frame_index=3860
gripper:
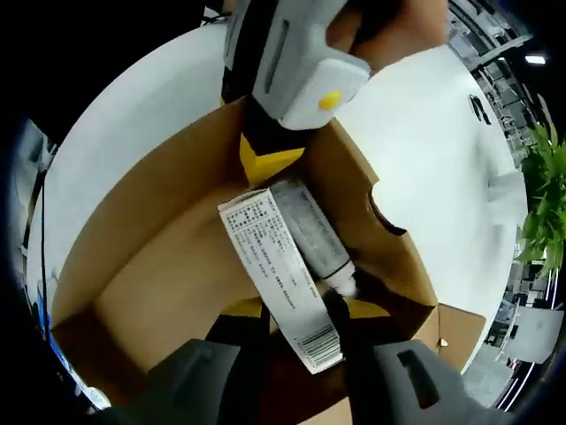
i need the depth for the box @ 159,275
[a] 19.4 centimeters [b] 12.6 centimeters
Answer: [b] 12.6 centimeters
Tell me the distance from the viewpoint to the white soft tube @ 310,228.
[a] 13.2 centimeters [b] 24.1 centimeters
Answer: [a] 13.2 centimeters
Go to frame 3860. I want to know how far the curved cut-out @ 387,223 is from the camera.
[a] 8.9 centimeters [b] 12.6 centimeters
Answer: [a] 8.9 centimeters
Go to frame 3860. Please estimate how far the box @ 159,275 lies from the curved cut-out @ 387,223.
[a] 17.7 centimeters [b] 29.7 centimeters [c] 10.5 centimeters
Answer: [a] 17.7 centimeters
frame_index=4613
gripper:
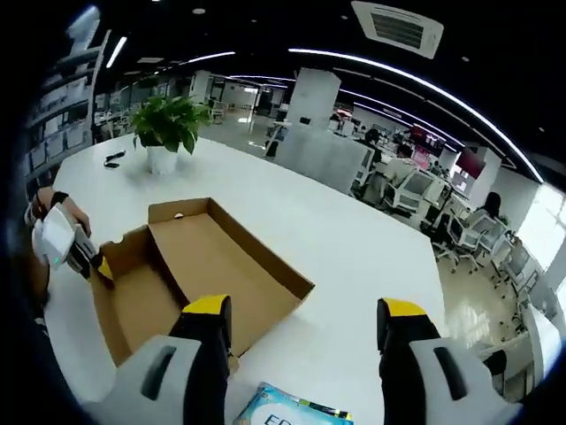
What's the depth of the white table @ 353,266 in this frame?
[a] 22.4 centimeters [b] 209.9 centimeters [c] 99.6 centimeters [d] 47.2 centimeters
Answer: [d] 47.2 centimeters
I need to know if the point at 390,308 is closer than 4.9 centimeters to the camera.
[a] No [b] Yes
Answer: [a] No
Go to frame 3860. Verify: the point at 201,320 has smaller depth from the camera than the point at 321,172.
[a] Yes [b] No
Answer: [b] No
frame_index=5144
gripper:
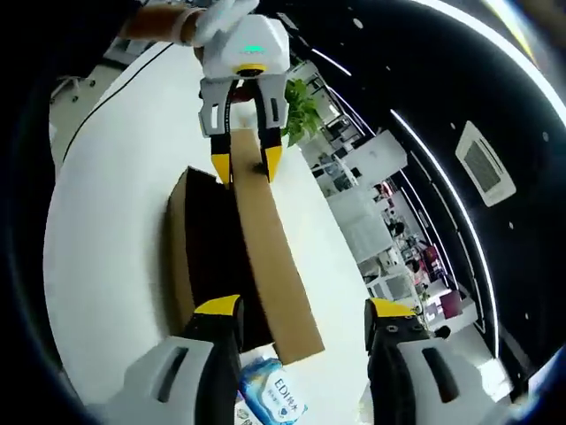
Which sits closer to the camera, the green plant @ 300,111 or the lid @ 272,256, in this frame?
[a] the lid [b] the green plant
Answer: [a] the lid
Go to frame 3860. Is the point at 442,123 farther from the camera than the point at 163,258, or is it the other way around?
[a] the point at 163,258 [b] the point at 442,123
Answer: [b] the point at 442,123
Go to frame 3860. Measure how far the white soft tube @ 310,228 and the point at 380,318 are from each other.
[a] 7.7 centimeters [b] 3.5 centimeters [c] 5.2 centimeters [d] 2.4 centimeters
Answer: [a] 7.7 centimeters
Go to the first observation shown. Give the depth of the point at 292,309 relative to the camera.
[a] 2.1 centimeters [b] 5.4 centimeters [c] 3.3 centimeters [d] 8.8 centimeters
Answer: [d] 8.8 centimeters
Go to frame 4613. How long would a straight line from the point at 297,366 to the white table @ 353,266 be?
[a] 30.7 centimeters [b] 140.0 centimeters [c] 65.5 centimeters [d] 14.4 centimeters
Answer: [a] 30.7 centimeters
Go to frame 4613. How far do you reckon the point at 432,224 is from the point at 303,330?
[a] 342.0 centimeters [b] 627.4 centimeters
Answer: [a] 342.0 centimeters
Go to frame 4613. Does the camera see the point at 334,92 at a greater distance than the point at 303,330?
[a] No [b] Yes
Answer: [b] Yes
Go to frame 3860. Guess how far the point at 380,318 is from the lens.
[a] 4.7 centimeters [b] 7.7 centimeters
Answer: [b] 7.7 centimeters
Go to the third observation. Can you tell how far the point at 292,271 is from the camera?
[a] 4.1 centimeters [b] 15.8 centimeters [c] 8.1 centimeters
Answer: [b] 15.8 centimeters
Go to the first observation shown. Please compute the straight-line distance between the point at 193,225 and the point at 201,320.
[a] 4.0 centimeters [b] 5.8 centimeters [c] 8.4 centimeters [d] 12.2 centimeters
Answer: [c] 8.4 centimeters
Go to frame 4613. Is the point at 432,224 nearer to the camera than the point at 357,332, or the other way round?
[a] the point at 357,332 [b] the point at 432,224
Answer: [a] the point at 357,332
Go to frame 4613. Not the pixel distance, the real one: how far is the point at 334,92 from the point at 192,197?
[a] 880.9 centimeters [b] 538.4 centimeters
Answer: [b] 538.4 centimeters
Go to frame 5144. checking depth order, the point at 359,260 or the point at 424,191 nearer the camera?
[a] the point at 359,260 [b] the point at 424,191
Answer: [a] the point at 359,260
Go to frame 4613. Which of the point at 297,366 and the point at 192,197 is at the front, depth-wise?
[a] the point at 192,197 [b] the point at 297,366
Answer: [b] the point at 297,366
